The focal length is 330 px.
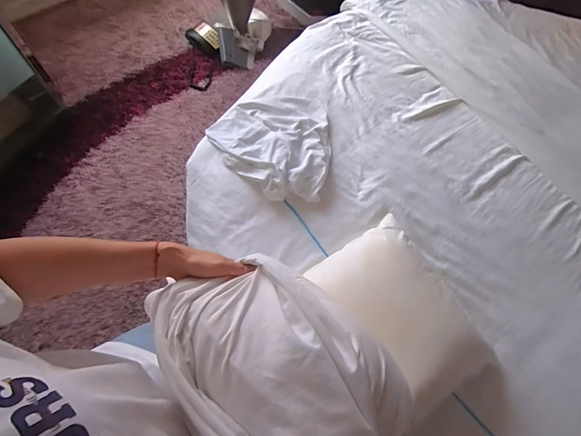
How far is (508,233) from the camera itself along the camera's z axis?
1014mm

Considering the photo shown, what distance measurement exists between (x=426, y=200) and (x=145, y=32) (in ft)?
6.00

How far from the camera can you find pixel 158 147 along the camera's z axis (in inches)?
64.58

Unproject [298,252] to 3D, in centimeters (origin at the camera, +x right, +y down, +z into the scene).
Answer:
(2.2, 9.7, 94.7)

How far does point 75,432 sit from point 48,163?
5.825 ft

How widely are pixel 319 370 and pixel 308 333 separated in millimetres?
42

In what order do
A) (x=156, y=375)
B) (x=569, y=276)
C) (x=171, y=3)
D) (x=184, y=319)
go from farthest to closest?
(x=171, y=3) → (x=569, y=276) → (x=156, y=375) → (x=184, y=319)

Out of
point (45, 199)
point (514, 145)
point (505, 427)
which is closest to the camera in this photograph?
point (505, 427)

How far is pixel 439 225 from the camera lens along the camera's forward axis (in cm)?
101.4

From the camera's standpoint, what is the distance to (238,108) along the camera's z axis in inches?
45.64

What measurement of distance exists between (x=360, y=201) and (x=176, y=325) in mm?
730

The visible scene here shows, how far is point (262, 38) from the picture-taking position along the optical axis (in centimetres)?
198.4

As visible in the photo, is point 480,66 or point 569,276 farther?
point 480,66

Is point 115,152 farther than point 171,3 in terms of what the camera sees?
No

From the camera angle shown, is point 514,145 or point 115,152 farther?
point 115,152

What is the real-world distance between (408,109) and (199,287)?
1.05 metres

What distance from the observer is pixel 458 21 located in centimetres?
134.9

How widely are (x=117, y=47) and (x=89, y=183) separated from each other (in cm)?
87.5

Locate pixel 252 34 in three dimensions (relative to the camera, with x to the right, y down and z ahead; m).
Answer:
(-0.222, -1.072, 1.954)

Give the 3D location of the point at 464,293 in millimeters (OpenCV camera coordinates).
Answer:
(474, 204, 912)

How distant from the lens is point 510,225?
102.5 centimetres

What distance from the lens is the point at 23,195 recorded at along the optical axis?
1.51 m

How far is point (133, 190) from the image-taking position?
1546 millimetres
